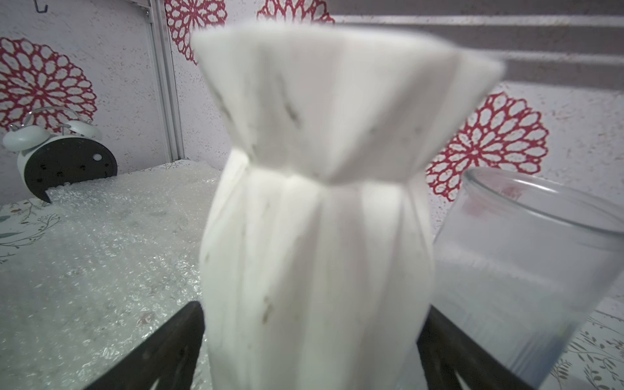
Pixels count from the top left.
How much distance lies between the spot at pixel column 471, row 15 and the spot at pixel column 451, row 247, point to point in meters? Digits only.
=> 0.348
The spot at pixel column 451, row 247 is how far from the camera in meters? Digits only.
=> 0.123
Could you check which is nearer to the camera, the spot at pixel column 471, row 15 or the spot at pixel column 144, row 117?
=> spot at pixel column 471, row 15
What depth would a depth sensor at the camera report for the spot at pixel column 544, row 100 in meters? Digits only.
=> 0.299
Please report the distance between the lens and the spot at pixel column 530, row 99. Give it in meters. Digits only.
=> 0.305
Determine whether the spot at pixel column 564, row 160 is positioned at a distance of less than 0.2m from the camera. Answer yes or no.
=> No.
